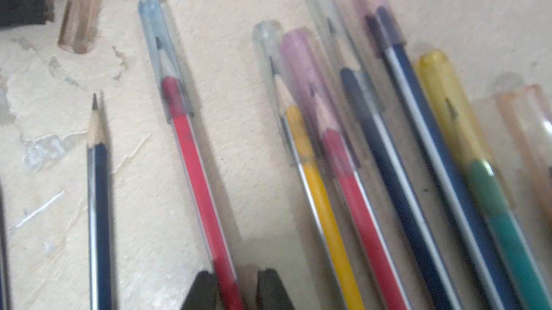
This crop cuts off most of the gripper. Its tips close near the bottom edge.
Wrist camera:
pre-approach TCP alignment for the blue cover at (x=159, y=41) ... Left 3.1 cm, up 6.1 cm.
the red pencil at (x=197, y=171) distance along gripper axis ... 2.5 cm.
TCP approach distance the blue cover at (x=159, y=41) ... 5.6 cm.
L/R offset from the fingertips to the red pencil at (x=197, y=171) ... Left 1.4 cm.
